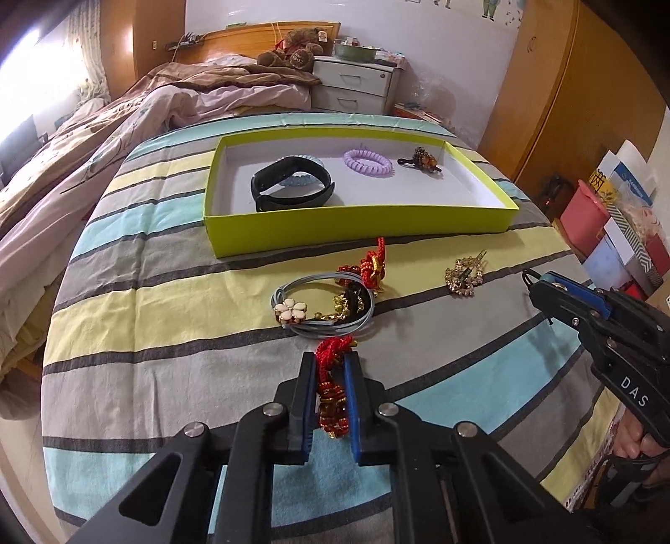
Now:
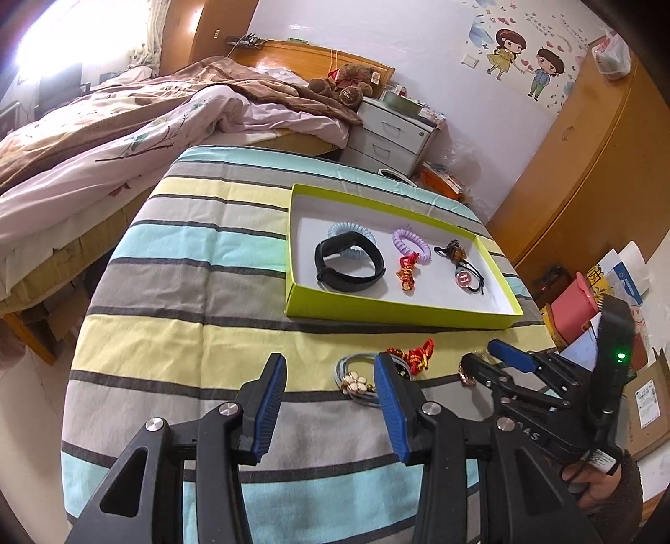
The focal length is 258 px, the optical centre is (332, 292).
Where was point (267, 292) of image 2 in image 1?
[197, 241]
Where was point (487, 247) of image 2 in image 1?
[466, 155]
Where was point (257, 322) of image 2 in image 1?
[185, 271]
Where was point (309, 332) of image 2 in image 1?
[241, 268]
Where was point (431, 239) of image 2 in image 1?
[392, 153]
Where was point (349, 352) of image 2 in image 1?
[288, 279]
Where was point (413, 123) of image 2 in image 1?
[370, 67]
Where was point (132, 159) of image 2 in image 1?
[93, 180]
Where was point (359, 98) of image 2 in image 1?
[310, 58]
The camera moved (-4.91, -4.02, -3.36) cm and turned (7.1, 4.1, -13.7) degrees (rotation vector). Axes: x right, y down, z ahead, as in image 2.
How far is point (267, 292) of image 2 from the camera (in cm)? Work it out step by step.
Same point in image 1: (197, 241)
Lens distortion: too large to triangulate
Estimated depth ≈ 19.7 cm
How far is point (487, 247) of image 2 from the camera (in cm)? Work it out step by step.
Same point in image 1: (466, 155)
Lens distortion: too large to triangulate
Estimated depth ≈ 41.4 cm
